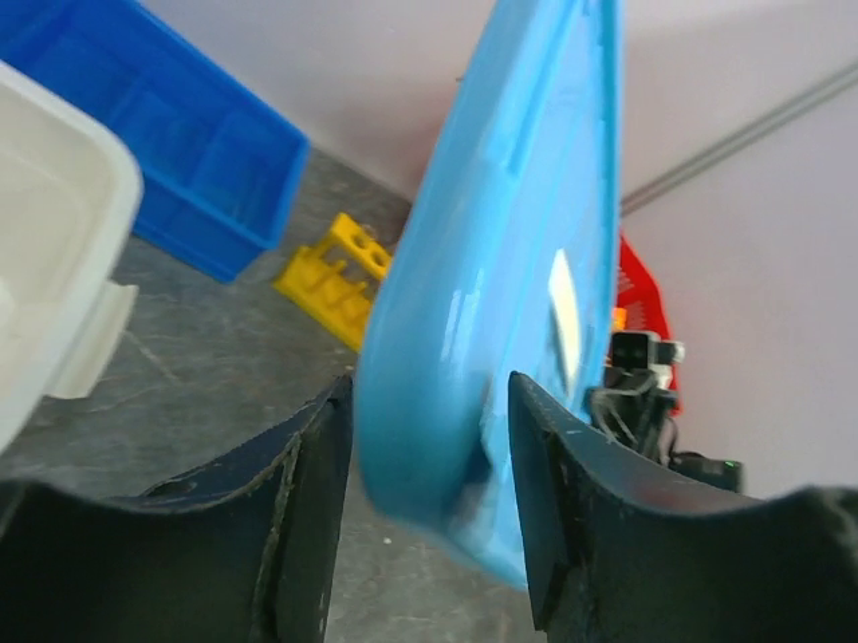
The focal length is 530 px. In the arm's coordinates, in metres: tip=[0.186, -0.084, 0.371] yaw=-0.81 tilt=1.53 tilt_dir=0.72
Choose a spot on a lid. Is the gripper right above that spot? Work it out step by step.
Lid: at (457, 264)
Spot straight below the gripper: (46, 582)
Offset right in the picture ≈ -0.020 m (as if seen from straight overhead; perspective puts the point's pixel right of the landing spot)
Offset up in the picture ≈ 0.017 m
Picture right, in the arm's axes = (cos(yaw), sin(yaw)) = (cos(-0.81), sin(-0.81)) = (0.689, -0.724)
Picture up, in the arm's axes = (-sin(yaw), cos(yaw)) = (0.724, 0.689)
Move = offset right × picture right + offset up × picture up = -0.020 × (0.689, -0.724) + 0.017 × (0.724, 0.689) = (-0.001, 0.026) m
Target = tip + move = (0.186, -0.084) + (-0.001, 0.026) = (0.185, -0.058) m
Length of the move = √((-0.001)² + 0.026²) = 0.026 m
Lined up (within 0.02 m)? 0.026 ≥ 0.02, so no
